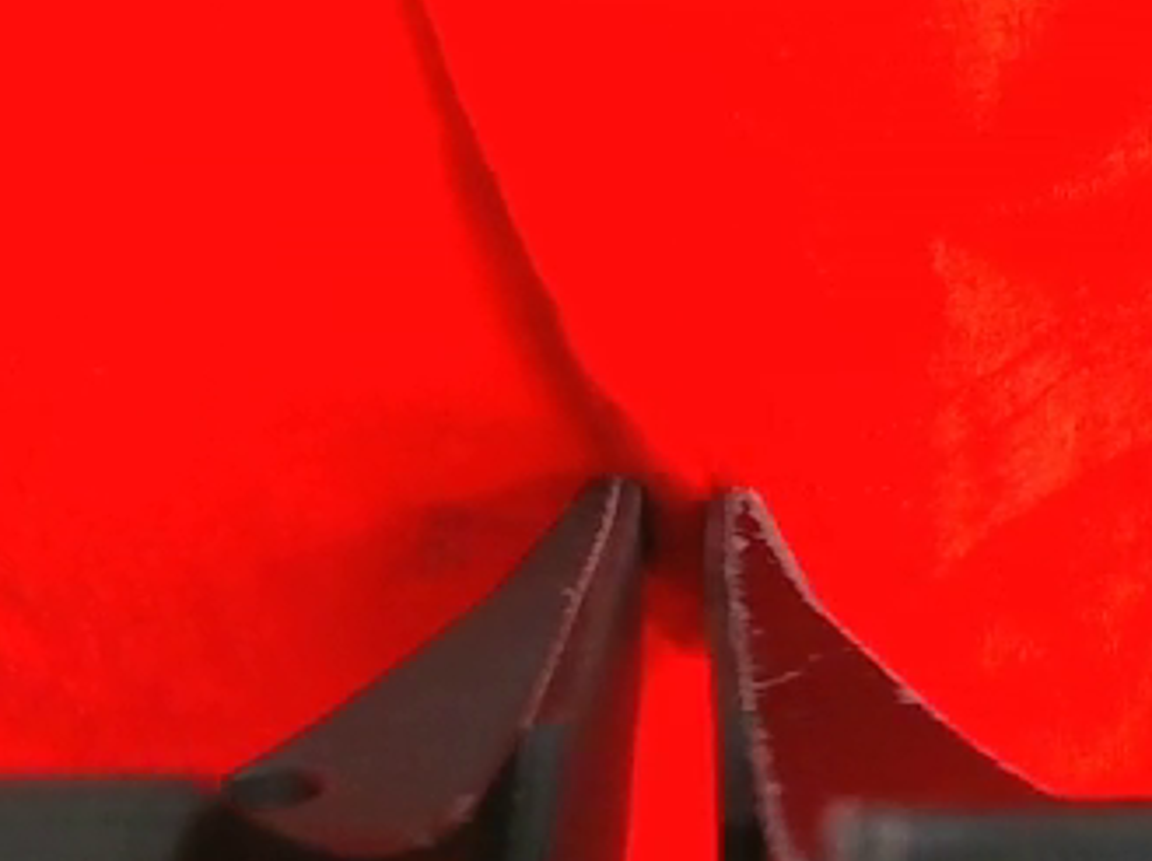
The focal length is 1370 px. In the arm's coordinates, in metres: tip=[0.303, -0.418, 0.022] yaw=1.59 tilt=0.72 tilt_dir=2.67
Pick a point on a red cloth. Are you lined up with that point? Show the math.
Red cloth: at (1017, 5)
Going straight down, the gripper lands at: (654, 495)
Error right in the image ≈ 0.043 m
Error up in the image ≈ 0.054 m
Image right, in the arm's axes = (cos(yaw), sin(yaw)) = (cos(1.59), sin(1.59)) = (-0.019, 1.000)
Image up, in the arm's axes = (-sin(yaw), cos(yaw)) = (-1.000, -0.019)
Move = error right × image right + error up × image up = 0.043 × (-0.019, 1.000) + 0.054 × (-1.000, -0.019) = (-0.055, 0.042) m
New position = tip + move = (0.303, -0.418) + (-0.055, 0.042) = (0.248, -0.376) m
Length of the move = √((-0.055)² + 0.042²) = 0.069 m
Lined up (within 0.02 m)? 0.069 ≥ 0.02, so no
